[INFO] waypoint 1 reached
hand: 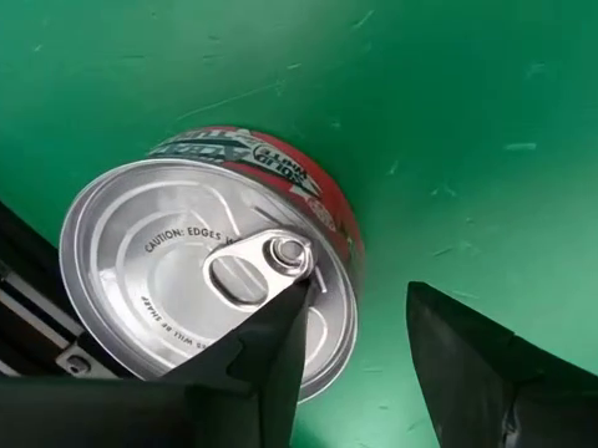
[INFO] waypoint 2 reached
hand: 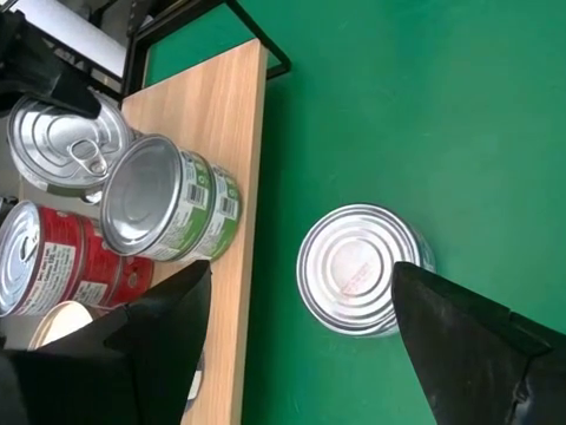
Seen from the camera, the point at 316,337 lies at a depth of 27.5 cm.
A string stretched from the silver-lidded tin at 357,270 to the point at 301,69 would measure 20.4 cm.
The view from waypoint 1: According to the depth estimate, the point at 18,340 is 16.5 cm from the camera.
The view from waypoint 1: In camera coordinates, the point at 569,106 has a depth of 9.7 cm.
